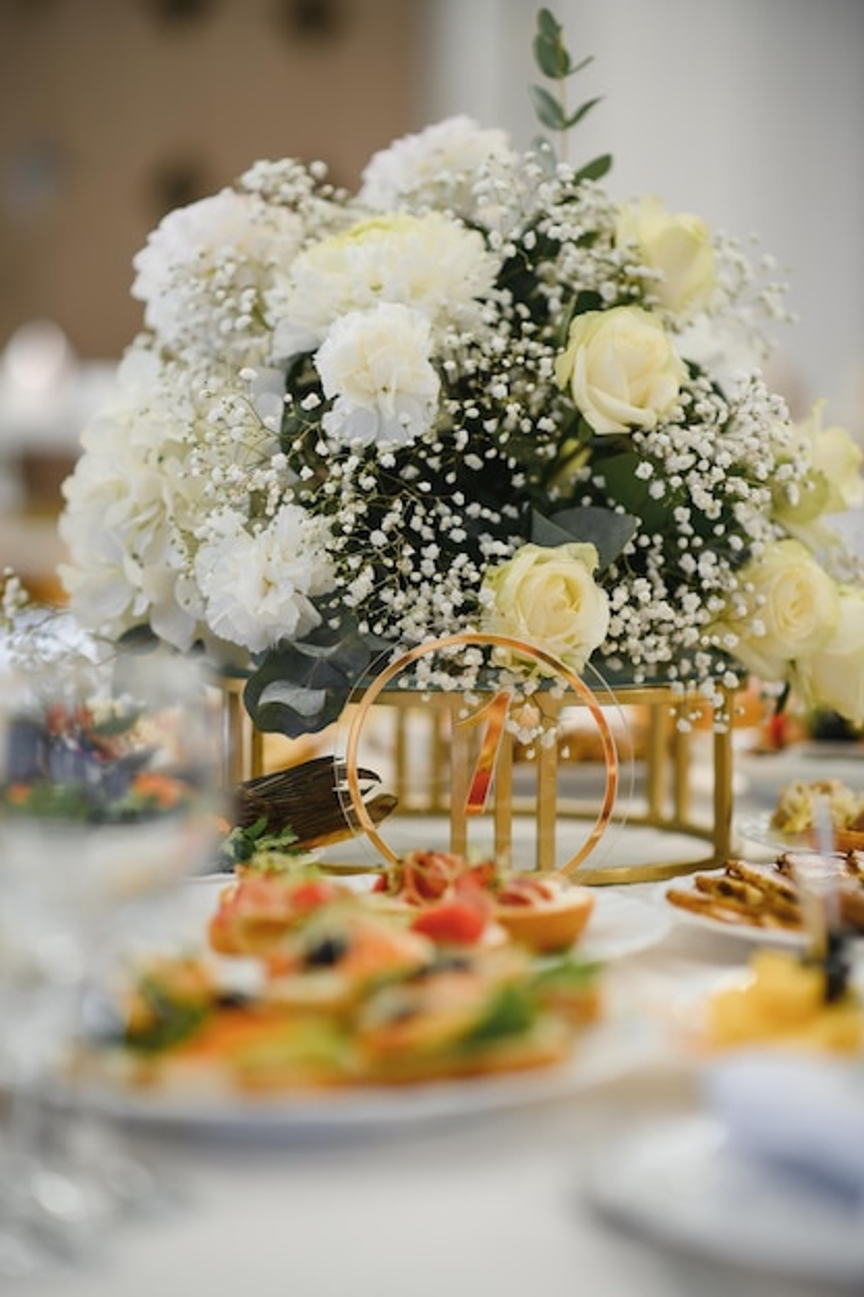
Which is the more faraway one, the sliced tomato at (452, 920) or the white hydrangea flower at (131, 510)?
I think the white hydrangea flower.

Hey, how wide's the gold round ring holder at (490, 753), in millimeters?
Just about 107 millimeters.

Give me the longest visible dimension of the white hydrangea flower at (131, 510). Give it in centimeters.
Somewhere around 15.2 centimeters.

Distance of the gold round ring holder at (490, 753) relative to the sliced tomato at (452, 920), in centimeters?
They're about 22.5 centimeters apart.

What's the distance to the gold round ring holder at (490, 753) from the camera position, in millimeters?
Estimated at 1237 millimeters.

